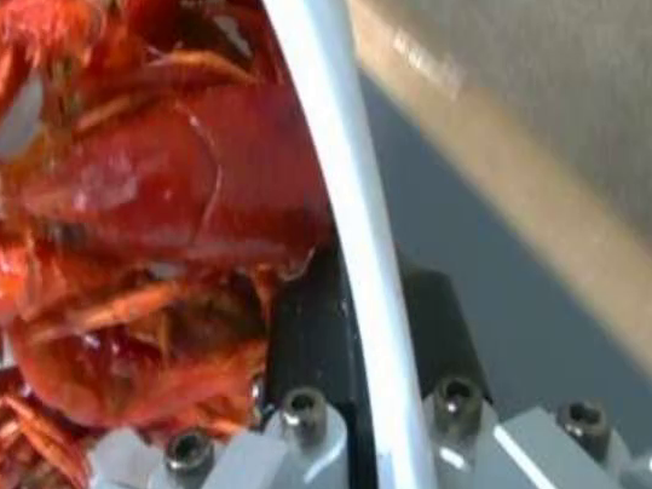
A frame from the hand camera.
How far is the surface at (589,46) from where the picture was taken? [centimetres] 89.3
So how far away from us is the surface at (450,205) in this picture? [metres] 0.268
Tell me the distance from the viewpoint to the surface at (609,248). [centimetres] 23.3
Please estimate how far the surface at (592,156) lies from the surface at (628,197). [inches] 2.7
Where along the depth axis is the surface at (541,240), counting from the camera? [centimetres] 24.7
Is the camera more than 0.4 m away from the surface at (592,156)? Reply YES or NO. YES.
